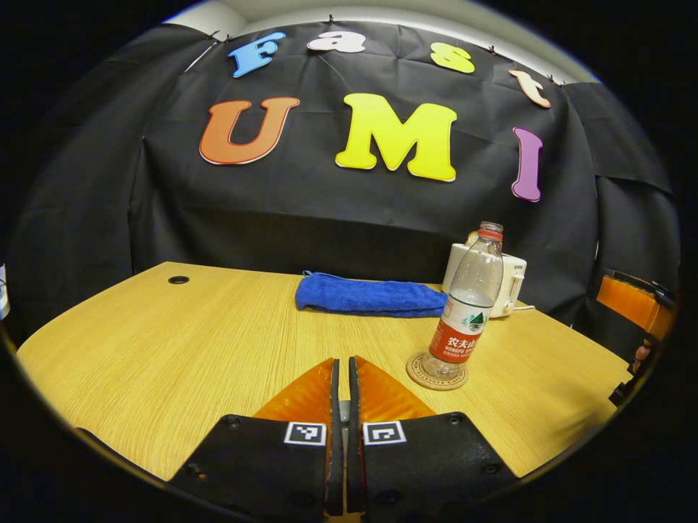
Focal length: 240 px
In camera coordinates, point (x=331, y=133) has a depth of 554 mm.
Point (x=435, y=136) has a depth from the camera of 549 mm.
Of point (x=383, y=189) and point (x=404, y=317), nearest the camera position is point (x=404, y=317).
Checking point (x=423, y=410) against point (x=430, y=157), the farther from the camera turns out to be point (x=430, y=157).
Point (x=355, y=232) appears at a camera distance of 598 mm.
The actual distance between point (x=435, y=136) and point (x=355, y=232) is close to 405 mm.
